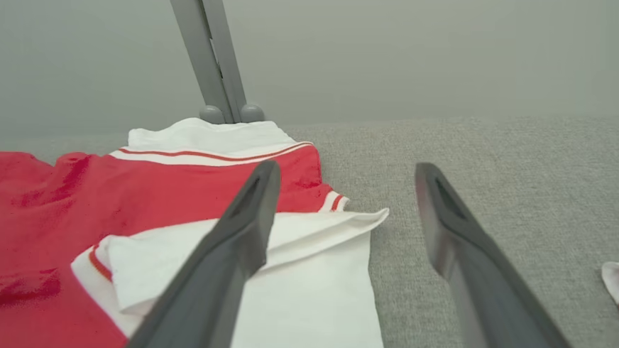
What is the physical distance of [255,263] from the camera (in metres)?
0.089

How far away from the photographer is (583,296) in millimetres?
164

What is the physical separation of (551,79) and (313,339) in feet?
1.932

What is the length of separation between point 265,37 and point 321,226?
43.3 centimetres

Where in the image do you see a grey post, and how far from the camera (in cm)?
[192, 2], 51.6 cm

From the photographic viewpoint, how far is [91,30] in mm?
549

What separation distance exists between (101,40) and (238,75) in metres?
0.220

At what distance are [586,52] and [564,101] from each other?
0.290 ft

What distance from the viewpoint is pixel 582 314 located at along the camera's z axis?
6.21 inches

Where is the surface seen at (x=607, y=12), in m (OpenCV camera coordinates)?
(0.445, -0.239, 0.461)

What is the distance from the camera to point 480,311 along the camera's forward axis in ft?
0.217

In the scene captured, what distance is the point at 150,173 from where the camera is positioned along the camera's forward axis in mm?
253

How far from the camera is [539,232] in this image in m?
0.195

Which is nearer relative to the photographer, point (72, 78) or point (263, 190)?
point (263, 190)

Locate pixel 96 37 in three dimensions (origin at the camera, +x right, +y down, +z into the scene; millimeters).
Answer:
(-338, -218, 556)

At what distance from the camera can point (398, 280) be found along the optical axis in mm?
182

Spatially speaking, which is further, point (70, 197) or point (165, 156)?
point (165, 156)

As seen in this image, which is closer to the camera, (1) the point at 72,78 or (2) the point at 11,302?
(2) the point at 11,302
